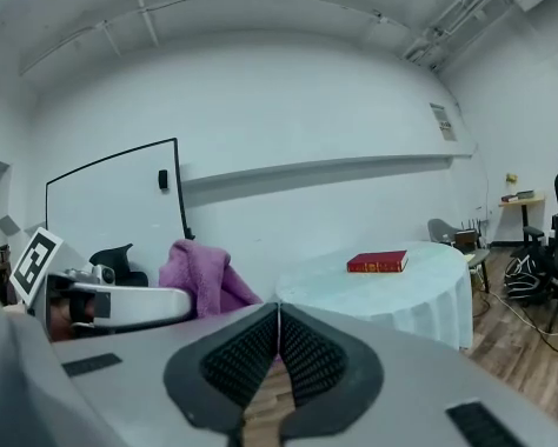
Of the cloth near (200,274) and the book near (377,261), the one farther from the camera is the book.
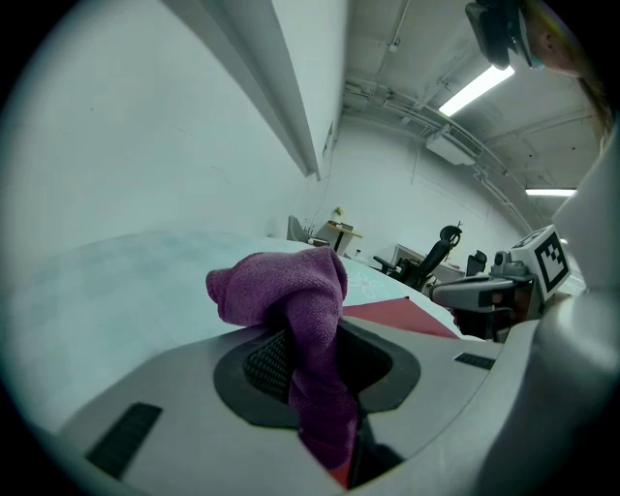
Of point (325,186) and the cloth near (280,287), the one farther from the camera is point (325,186).
